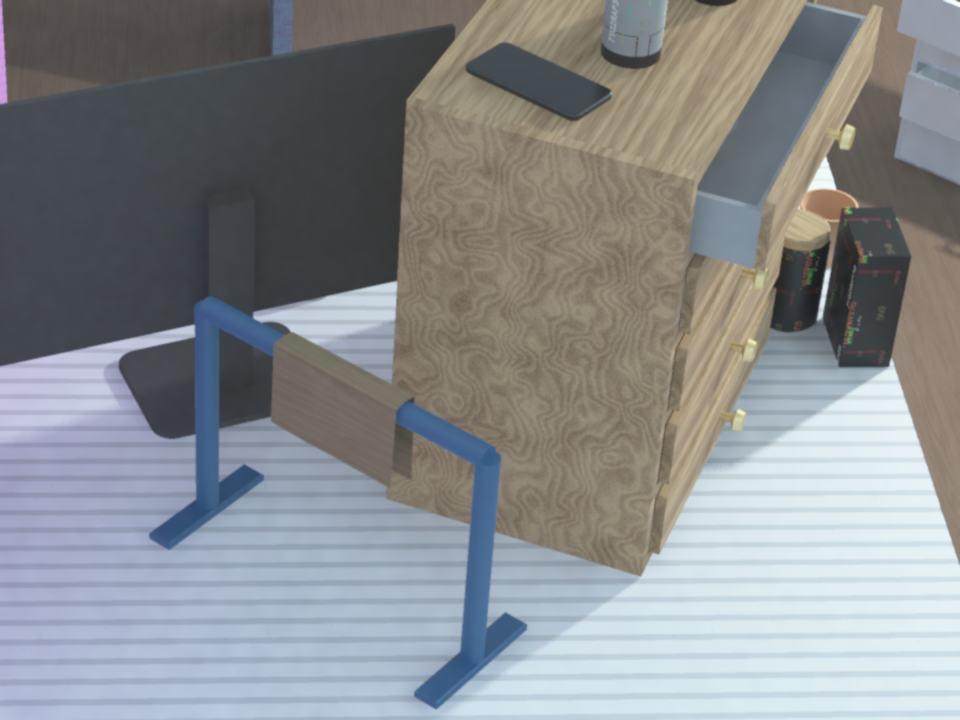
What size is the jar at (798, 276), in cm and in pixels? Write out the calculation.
Real span ≈ 15.5 cm
Opposite edges: (789, 332), (810, 212)
Apparent span = √((810 - 789)² + (332 - 212)²) = 122 px
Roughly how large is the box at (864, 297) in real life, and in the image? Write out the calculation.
Real span ≈ 20.2 cm
Opposite edges: (852, 367), (880, 207)
Apparent span = √((880 - 852)² + (367 - 207)²) = 162 px
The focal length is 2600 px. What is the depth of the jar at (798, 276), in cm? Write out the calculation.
Distance from the camera = focal length × real span / apparent span = 2600 × 15.5 / 122 = 330.3 cm
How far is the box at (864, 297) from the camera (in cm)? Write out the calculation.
Distance from the camera = focal length × real span / apparent span = 2600 × 20.2 / 162 = 324.2 cm
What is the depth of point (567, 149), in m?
2.62
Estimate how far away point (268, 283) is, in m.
3.08
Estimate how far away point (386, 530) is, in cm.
294.9
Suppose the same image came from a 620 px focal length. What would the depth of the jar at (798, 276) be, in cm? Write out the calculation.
Distance from the camera = focal length × real span / apparent span = 620 × 15.5 / 122 = 78.8 cm
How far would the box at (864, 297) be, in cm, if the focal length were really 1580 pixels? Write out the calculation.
Distance from the camera = focal length × real span / apparent span = 1580 × 20.2 / 162 = 197.0 cm
